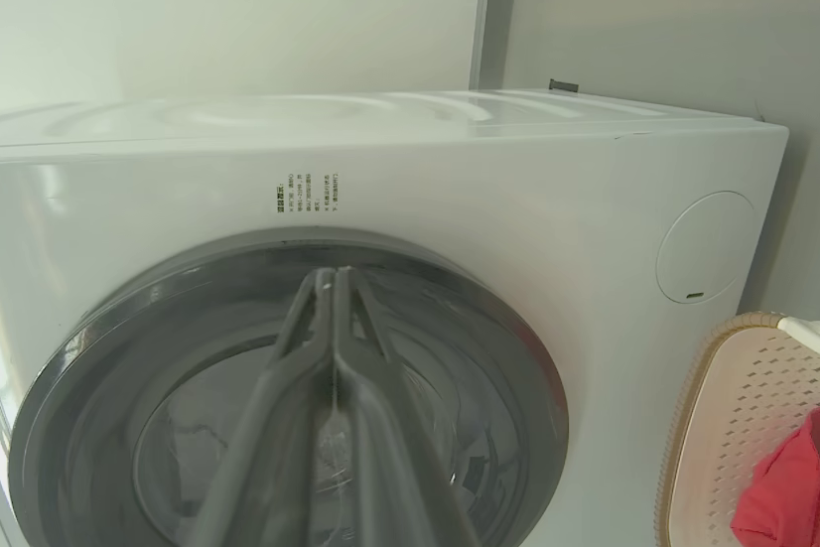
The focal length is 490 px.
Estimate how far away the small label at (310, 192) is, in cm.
37.7
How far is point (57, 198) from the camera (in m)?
0.358
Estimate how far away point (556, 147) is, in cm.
39.8
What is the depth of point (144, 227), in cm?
37.4
